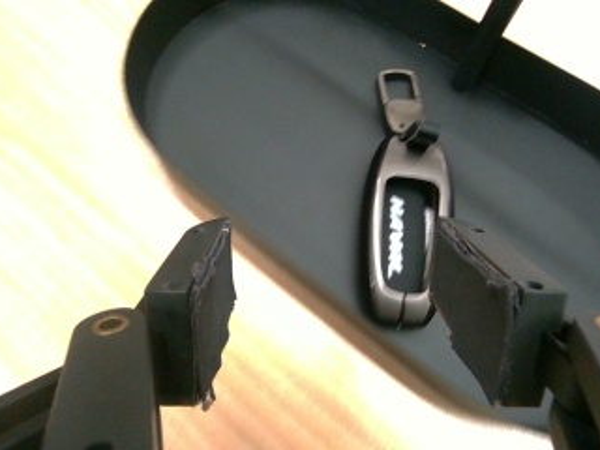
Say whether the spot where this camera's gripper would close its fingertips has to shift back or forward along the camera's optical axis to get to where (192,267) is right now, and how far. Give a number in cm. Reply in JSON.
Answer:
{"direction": "back", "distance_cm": 3.6}

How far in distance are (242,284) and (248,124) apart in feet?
0.282

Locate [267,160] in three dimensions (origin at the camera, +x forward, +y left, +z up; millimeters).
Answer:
(210, 17, 33)

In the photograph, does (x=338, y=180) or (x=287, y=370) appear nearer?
(x=287, y=370)

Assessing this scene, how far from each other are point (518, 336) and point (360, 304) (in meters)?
0.117

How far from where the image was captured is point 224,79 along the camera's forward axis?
0.748 ft

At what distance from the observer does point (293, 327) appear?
18.2 centimetres

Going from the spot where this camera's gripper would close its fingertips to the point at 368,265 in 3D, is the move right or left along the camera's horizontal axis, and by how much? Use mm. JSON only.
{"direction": "right", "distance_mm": 22}

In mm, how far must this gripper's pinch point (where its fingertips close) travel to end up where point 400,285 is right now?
74

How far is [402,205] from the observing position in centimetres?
18.8

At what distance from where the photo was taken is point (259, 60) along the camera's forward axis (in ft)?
0.763

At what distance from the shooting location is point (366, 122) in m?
0.218

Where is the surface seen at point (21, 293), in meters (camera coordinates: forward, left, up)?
(0.187, 0.129, -0.032)

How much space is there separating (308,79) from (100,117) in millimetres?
116

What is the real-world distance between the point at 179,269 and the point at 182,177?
4.81 inches

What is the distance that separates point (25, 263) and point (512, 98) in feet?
0.862

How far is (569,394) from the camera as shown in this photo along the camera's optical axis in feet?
0.211

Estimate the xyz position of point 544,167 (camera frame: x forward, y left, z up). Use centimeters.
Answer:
(20.8, -12.5, 2.9)

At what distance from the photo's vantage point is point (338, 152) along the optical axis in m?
0.212

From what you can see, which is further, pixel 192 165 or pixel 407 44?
pixel 407 44

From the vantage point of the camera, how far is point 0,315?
0.602 feet

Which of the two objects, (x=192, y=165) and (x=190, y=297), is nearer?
(x=190, y=297)

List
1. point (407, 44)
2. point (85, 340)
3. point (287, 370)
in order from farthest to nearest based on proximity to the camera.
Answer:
1. point (407, 44)
2. point (287, 370)
3. point (85, 340)

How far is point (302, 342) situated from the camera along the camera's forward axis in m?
0.180

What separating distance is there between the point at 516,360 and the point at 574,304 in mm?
144

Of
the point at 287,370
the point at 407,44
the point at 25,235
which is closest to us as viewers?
the point at 287,370

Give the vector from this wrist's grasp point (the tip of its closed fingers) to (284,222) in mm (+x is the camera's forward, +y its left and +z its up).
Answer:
(86, 16, 8)
